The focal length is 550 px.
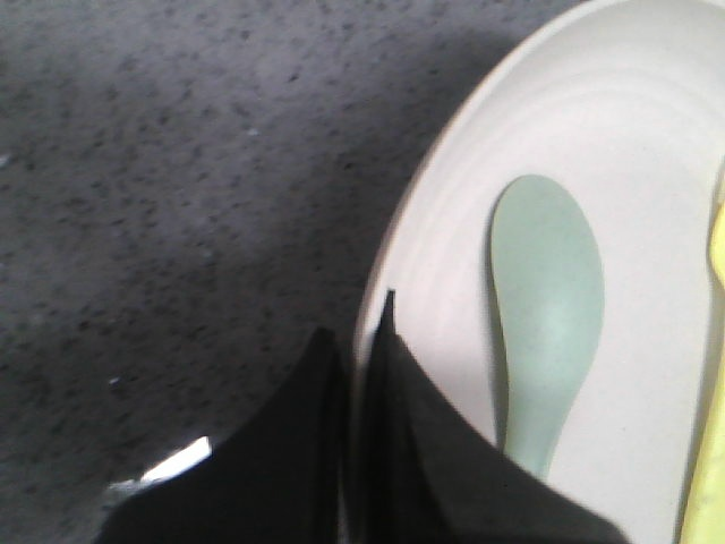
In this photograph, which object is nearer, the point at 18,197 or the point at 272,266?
the point at 18,197

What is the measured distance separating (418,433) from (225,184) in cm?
12.2

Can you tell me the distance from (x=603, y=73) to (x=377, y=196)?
0.083 meters

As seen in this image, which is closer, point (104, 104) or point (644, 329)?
point (104, 104)

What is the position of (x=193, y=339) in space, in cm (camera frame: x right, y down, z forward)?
(-5.2, 2.8, 17.0)

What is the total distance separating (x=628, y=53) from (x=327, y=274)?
0.387 feet

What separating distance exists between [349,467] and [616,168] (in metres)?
0.138

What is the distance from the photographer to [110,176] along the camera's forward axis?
0.164 metres

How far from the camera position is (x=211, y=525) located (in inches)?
2.15

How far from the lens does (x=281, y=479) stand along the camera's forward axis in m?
0.065

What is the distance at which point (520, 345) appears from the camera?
17.7cm

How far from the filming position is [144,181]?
0.168 m

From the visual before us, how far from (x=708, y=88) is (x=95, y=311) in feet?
0.694

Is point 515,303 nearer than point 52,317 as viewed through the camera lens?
No

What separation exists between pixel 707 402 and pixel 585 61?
13.9 cm

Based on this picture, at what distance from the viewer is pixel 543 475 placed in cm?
18.3

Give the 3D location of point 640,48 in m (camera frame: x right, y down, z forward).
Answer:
(0.085, -0.061, 0.172)

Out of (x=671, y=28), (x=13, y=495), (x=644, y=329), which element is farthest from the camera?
(x=644, y=329)

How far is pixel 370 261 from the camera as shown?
198 millimetres

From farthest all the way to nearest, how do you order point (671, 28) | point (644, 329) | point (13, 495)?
point (644, 329) → point (671, 28) → point (13, 495)

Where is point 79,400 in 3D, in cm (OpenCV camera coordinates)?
(-7.9, 4.3, 15.6)

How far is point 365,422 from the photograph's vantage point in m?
0.113

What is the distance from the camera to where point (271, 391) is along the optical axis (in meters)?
0.178
